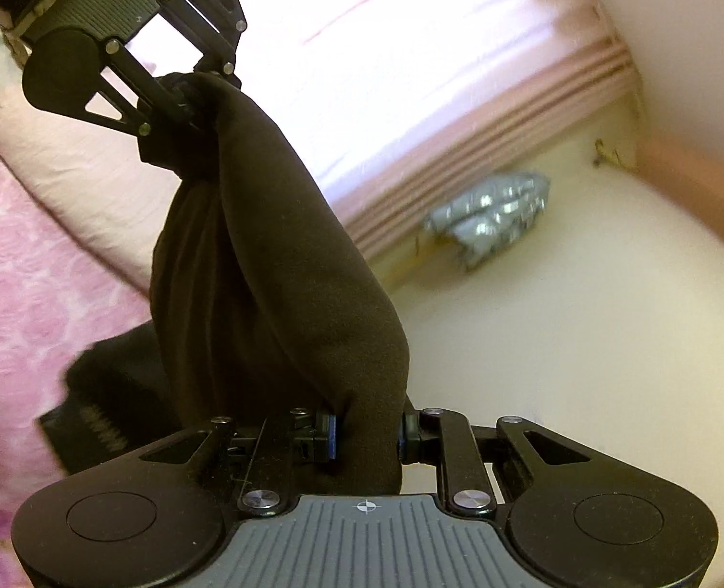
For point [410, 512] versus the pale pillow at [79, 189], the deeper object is the pale pillow at [79, 189].
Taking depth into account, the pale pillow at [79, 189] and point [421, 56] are 2.14 metres apart.
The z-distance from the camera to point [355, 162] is 2.47 metres.
